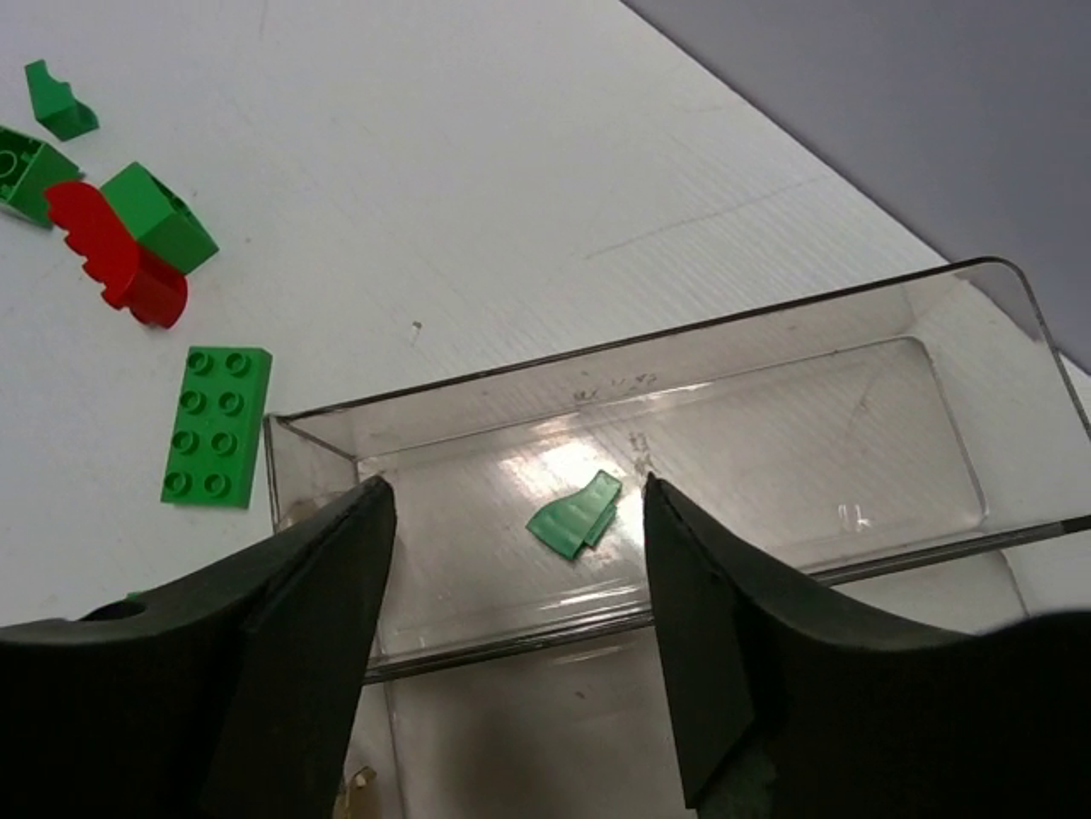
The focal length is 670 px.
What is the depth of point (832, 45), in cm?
23.8
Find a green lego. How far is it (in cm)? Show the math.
Pixel: (222, 401)
Edge pixels: (204, 503), (229, 349)
Span in pixels = sqrt((229 - 204)**2 + (503 - 349)**2) = 156 px
Actual span ~ 6.1 cm
Distance from the camera = focal length * actual span / span in pixels = 670 * 6.1 / 156 = 26.2 cm
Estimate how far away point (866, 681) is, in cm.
4.8
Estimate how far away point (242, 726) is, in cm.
7.8
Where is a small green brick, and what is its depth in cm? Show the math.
Pixel: (31, 166)
Edge pixels: (8, 208), (44, 144)
Span in pixels = sqrt((44 - 8)**2 + (208 - 144)**2) = 73 px
Actual span ~ 3.1 cm
Distance from the camera = focal length * actual span / span in pixels = 670 * 3.1 / 73 = 28.5 cm
